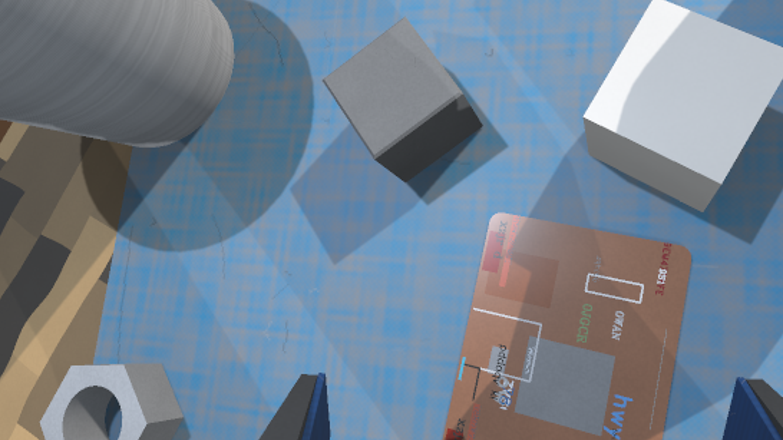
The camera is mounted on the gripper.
the nut at pixel [86, 413] offset from the jaw tips along pointing direction:
5 cm
remaining stroke from the jaw tips to the block at pixel [402, 102]:
6 cm
forward gripper travel left to the card at pixel [561, 381]:
3 cm
end effector tip to the cup at pixel [82, 5] distance:
13 cm
fingertip offset to the block at pixel [683, 101]:
right by 4 cm / up by 5 cm / forward by 4 cm
point [331, 177] fingertip range:
10 cm
the block at pixel [402, 102] horizontal side vs hand:
left
